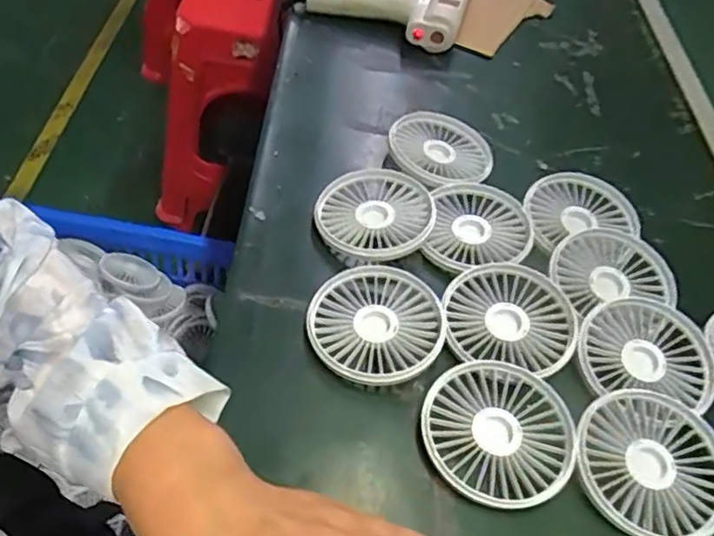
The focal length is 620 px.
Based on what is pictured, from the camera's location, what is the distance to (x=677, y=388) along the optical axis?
0.412 m

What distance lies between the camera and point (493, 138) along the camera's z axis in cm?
58.2

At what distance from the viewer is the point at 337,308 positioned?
0.418 meters

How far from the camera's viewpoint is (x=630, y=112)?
24.44 inches

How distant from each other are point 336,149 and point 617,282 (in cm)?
24.0

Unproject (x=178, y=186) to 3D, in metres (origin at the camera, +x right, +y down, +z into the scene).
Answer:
(-0.371, -0.169, 1.275)

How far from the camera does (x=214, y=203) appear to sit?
124.6 centimetres

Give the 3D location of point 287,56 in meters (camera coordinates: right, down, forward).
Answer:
(-0.066, -0.195, 0.587)

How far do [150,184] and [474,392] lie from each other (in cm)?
130.6

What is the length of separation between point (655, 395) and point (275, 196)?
29.1 cm

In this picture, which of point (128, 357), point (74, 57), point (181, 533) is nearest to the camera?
point (181, 533)

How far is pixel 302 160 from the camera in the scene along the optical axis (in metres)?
0.516

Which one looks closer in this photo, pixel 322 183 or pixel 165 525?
pixel 165 525

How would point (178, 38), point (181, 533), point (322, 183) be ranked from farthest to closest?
point (178, 38)
point (322, 183)
point (181, 533)

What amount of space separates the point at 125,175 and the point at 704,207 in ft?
4.383

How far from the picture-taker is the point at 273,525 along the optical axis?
0.263 m

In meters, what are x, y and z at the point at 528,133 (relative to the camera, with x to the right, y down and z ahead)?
(0.151, -0.119, 0.585)

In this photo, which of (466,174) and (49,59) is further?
(49,59)

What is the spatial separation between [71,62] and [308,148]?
1.490 meters

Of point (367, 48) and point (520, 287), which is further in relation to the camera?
point (367, 48)

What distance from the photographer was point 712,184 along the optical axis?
57.1 centimetres

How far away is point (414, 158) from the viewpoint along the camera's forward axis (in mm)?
515

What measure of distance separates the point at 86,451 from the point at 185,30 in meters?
0.963
